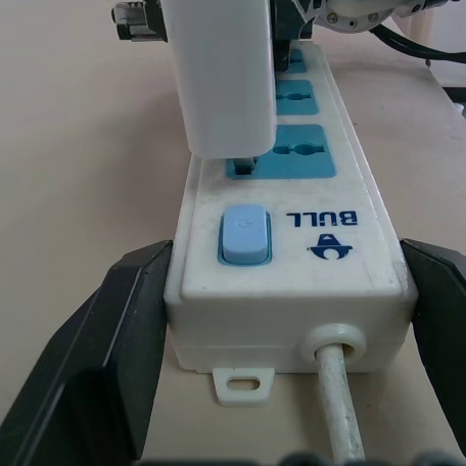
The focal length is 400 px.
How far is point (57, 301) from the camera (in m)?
0.13
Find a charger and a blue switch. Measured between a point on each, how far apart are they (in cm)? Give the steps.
Charger: at (224, 67), depth ≈ 8.8 cm
Blue switch: at (245, 232), depth ≈ 9.9 cm
Difference across the image ≈ 3.7 cm
Depth difference = 9.9 − 8.8 = 1.1 cm
Straight-line distance = √(difference across the image² + depth difference²) = √(3.7² + 1.1²) = 3.9 cm
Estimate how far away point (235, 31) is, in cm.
8.2
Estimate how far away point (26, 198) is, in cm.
16.6
